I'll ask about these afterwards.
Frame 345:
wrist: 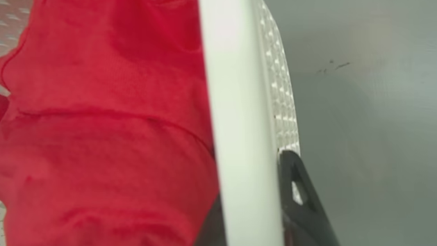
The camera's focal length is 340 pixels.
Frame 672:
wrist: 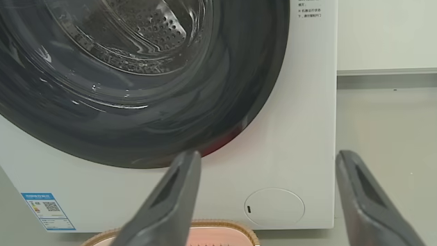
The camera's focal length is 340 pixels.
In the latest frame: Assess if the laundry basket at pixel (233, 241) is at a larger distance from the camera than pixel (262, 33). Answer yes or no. yes
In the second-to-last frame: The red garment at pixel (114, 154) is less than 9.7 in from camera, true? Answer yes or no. yes
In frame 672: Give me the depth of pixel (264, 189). About 23.3 in.
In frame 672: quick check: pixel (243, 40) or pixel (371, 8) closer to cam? Pixel (243, 40) is in front.
